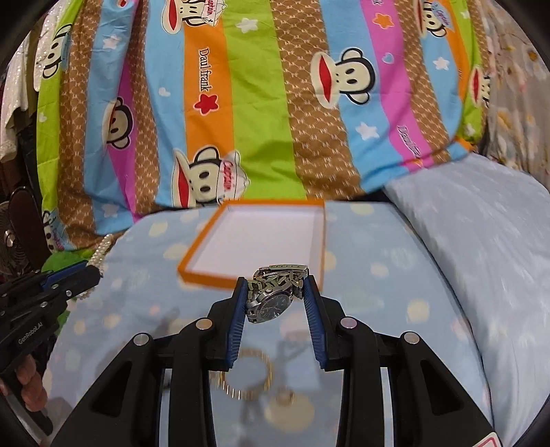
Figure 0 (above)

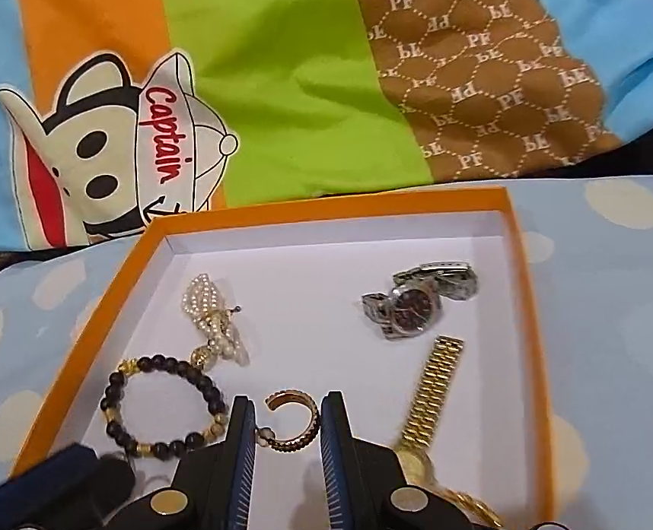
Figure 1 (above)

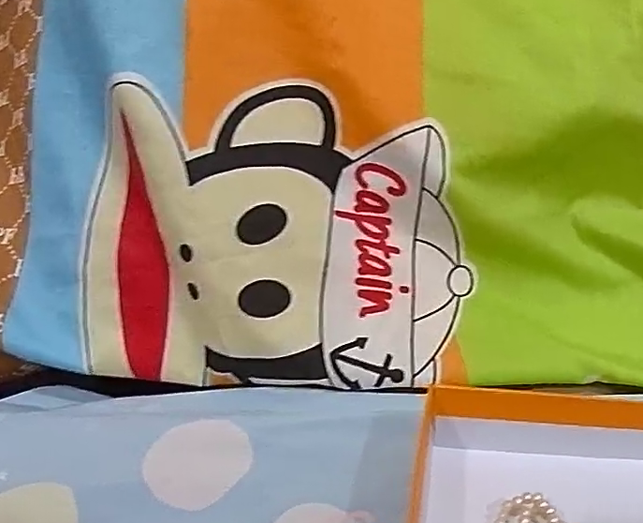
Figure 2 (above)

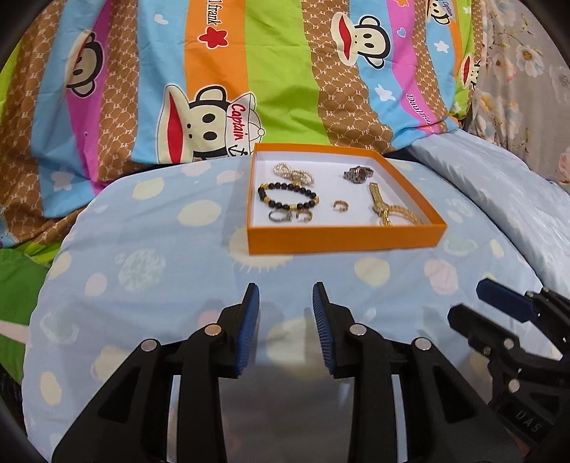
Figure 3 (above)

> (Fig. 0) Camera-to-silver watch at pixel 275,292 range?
Its depth is about 11.6 cm.
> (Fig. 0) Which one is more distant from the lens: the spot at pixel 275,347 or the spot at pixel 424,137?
The spot at pixel 424,137 lies farther out.
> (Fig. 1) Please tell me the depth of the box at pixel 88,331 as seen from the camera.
The camera is 21.6 cm from the box at pixel 88,331.
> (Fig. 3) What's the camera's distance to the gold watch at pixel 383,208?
Looks like 24.5 cm.
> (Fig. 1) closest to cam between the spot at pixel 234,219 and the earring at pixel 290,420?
The closer one is the earring at pixel 290,420.
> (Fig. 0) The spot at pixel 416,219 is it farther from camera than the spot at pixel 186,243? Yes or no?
No.
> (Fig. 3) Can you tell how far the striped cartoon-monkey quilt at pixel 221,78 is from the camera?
Around 34.7 cm.
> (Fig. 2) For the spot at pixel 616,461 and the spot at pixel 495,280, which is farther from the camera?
The spot at pixel 495,280, it's more distant.
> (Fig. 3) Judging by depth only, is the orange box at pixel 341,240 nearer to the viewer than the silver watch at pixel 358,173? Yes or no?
Yes.
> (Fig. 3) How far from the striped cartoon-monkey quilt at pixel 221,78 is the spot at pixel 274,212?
Best guess: 32.6 cm.
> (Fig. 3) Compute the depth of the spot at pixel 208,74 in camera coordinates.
Somewhere near 33.4 cm.
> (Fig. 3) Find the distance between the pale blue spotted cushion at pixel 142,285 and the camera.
Its depth is about 15.7 cm.
